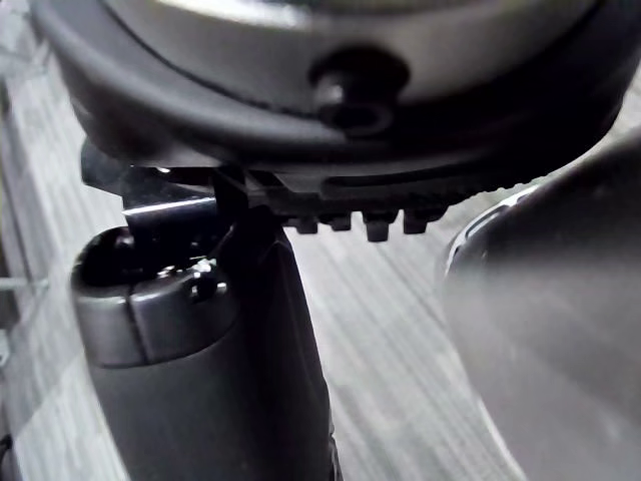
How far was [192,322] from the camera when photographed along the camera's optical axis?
0.166 feet

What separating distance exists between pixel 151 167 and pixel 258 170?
2.1cm

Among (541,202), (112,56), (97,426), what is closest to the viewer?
(112,56)

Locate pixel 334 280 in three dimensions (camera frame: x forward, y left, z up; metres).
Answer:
(0.727, -0.019, -0.085)

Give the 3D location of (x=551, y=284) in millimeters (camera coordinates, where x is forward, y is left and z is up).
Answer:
(132, -99, -17)

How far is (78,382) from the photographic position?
1266 mm

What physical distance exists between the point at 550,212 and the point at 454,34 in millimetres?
111

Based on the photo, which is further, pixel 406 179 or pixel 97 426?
pixel 97 426

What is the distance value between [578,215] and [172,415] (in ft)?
0.485

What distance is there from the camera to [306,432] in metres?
0.072

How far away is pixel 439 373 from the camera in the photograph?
0.646m

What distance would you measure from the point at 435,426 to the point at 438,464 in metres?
0.090

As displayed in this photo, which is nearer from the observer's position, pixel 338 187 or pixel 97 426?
pixel 338 187

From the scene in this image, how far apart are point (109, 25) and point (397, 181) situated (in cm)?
5.7

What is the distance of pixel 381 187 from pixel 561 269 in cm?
10.4

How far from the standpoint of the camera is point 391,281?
0.671m

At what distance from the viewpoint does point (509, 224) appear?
13.8 centimetres

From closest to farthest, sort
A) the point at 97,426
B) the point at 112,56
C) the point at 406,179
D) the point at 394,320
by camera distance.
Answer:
the point at 112,56 < the point at 406,179 < the point at 394,320 < the point at 97,426

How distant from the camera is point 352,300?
714mm

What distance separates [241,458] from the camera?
2.37 inches

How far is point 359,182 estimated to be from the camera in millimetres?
67

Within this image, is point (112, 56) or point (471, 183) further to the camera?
point (471, 183)

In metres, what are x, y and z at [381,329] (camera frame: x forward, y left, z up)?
(0.690, -0.126, -0.193)
